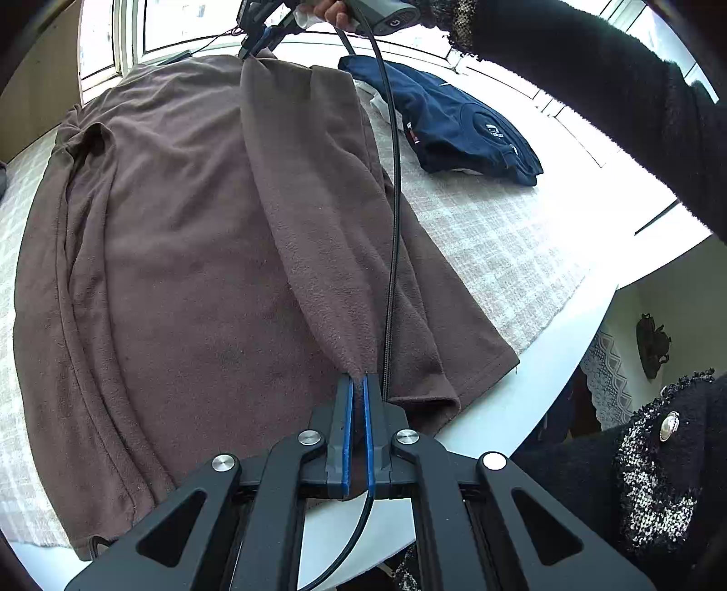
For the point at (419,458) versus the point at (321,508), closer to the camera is the point at (419,458).
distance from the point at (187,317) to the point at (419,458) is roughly 14.1cm
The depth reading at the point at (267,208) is 16.1cm.
